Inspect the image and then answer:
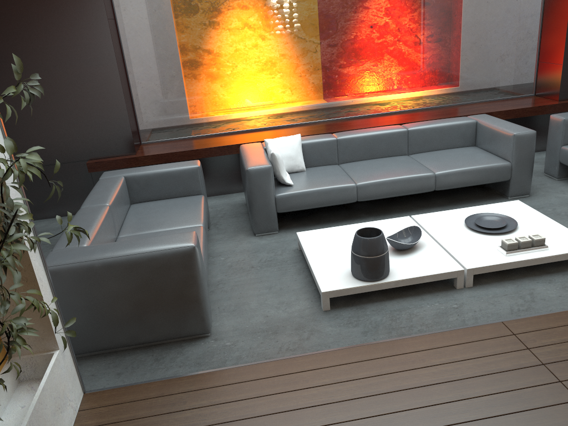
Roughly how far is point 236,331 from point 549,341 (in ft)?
6.12

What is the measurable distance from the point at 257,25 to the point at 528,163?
10.5ft

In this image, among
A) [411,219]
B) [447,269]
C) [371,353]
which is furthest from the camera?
[411,219]

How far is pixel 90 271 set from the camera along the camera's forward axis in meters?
2.87

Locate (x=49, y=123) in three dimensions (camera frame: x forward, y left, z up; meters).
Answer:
(5.13, 2.45, 0.93)

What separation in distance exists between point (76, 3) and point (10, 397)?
3829 millimetres

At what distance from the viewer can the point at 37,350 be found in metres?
2.50

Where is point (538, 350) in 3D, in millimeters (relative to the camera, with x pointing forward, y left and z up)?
(2749, -1421, -767)

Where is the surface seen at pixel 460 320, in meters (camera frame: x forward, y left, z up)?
(3.08, -1.11, -0.68)

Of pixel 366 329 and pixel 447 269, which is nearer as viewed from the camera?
pixel 366 329

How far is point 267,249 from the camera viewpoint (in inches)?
168

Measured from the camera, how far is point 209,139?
18.8ft

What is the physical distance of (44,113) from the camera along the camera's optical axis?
16.7ft

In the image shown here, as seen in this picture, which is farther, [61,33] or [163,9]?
[163,9]

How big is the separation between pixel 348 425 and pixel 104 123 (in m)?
4.10

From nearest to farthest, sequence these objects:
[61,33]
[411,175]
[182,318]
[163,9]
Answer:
1. [182,318]
2. [411,175]
3. [61,33]
4. [163,9]

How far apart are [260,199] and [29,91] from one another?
99.0 inches

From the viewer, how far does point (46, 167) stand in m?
5.30

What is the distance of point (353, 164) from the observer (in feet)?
16.5

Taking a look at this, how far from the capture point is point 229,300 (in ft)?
11.6

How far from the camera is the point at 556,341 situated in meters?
2.80

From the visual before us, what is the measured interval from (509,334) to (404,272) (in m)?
0.77

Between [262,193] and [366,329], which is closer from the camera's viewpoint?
[366,329]
